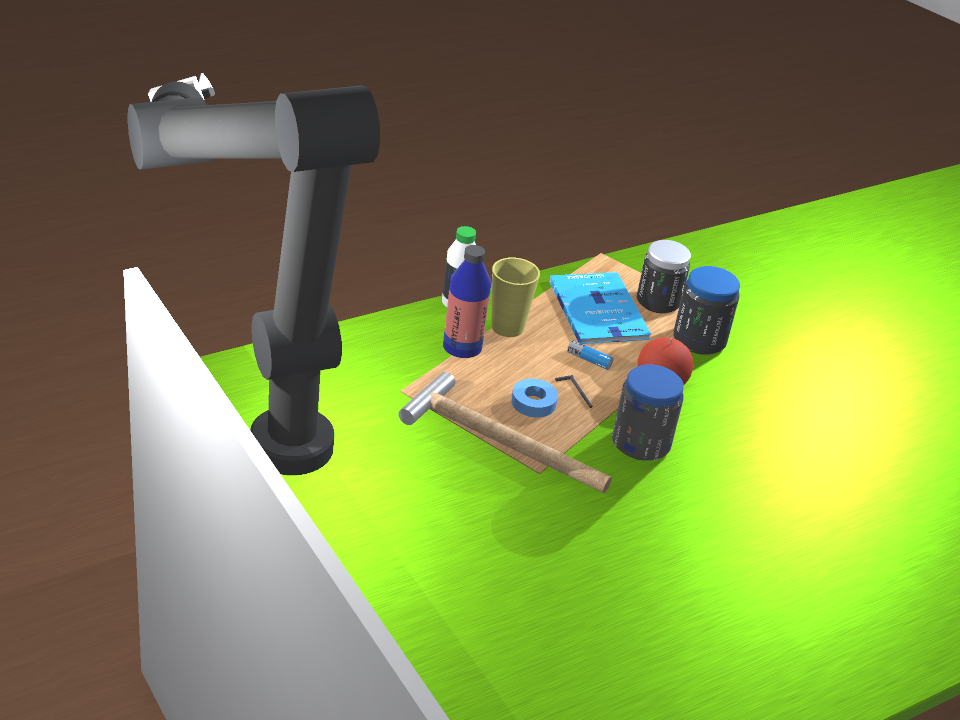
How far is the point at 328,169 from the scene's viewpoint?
1.64 metres

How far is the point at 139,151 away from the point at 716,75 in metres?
3.00

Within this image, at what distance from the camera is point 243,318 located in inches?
131.37

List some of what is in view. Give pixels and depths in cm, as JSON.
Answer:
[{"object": "battery", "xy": [590, 354], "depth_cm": 223.1}, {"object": "jar", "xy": [707, 310], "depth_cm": 223.6}]

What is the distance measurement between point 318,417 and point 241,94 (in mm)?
2356

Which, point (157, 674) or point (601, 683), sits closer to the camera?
point (601, 683)

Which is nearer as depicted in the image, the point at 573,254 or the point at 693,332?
the point at 693,332

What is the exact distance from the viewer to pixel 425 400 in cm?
208.9

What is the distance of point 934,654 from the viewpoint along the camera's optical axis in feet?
6.05

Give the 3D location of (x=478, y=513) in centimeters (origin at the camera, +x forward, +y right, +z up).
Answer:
(195.4, -0.2, -20.5)

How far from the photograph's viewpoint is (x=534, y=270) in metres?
2.25

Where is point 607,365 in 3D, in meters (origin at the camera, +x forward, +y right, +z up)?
(2.221, 0.194, -0.008)

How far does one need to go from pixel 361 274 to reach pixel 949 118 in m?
2.10

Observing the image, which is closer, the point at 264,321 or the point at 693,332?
the point at 264,321

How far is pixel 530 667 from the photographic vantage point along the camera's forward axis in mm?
1753

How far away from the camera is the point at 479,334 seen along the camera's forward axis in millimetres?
2201

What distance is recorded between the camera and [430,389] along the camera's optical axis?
2107 mm

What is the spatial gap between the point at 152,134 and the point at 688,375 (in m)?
0.85
